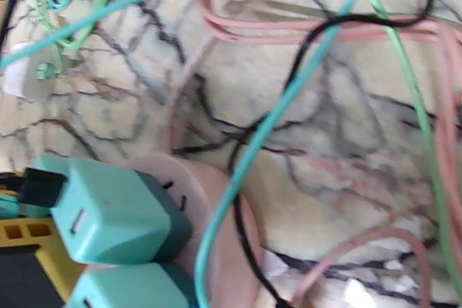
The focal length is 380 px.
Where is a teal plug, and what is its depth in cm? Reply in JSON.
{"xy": [114, 214], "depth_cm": 12.6}
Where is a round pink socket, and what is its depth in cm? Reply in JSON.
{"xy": [233, 286], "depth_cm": 14.8}
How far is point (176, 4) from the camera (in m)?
0.227
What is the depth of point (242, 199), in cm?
16.8
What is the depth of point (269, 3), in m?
0.180
